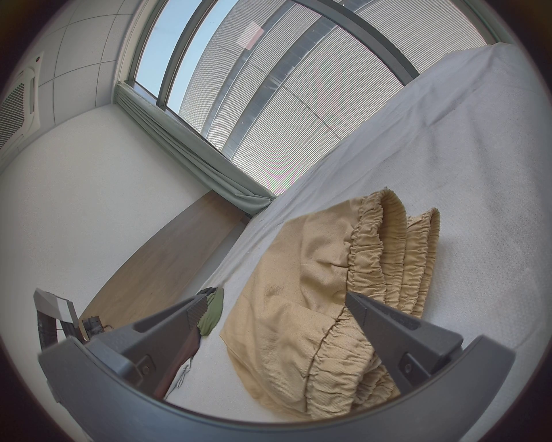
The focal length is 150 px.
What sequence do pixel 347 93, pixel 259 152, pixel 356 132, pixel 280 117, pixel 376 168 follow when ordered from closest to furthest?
1. pixel 376 168
2. pixel 356 132
3. pixel 347 93
4. pixel 280 117
5. pixel 259 152

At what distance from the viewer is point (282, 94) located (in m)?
0.823

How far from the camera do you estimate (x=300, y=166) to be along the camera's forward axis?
106.3 centimetres

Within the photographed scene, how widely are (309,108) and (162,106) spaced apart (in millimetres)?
1534

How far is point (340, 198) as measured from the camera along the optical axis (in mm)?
277

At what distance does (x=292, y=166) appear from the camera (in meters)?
1.081

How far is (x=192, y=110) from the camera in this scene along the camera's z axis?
42.11 inches

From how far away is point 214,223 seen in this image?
45.53 inches

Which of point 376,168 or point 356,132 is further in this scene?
point 356,132

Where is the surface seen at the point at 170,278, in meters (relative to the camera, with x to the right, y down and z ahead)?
(-0.643, 0.351, 0.770)

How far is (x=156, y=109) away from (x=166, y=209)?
3.382 feet

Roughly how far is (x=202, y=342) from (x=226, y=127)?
4.438 ft

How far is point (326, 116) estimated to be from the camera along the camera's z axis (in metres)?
0.826

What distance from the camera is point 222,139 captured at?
1138mm

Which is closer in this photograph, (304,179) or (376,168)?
(376,168)

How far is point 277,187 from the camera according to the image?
3.930 ft

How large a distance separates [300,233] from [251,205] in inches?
40.32

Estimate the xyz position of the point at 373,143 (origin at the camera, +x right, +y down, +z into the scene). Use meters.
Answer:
(0.265, -0.210, 0.330)

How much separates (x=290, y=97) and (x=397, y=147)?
0.928 meters

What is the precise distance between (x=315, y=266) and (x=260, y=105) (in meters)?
1.182

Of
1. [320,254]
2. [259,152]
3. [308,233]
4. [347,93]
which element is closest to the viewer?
[320,254]

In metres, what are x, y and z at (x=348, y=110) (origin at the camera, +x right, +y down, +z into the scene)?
(0.469, -0.715, 0.758)

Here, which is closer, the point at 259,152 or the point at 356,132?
the point at 356,132
